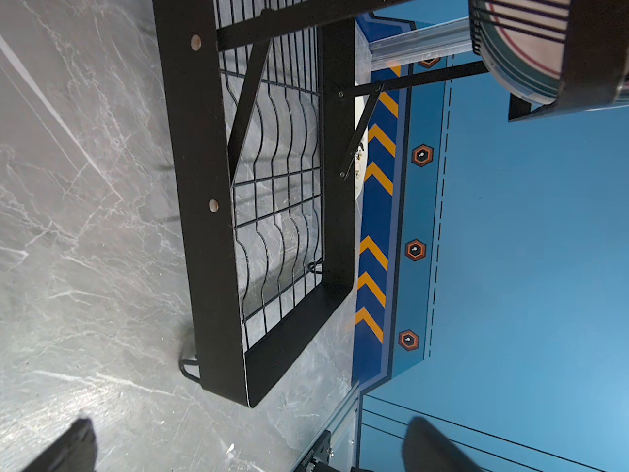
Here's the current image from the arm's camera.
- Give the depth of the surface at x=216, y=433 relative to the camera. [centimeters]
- 32.7 centimeters.
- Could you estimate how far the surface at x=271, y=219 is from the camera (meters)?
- 0.400 meters.
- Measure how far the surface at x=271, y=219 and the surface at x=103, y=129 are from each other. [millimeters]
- 224 millimeters.
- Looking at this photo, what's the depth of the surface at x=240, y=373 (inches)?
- 9.3 inches.
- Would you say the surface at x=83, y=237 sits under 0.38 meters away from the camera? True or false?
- True.
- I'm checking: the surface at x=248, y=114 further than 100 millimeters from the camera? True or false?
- True.
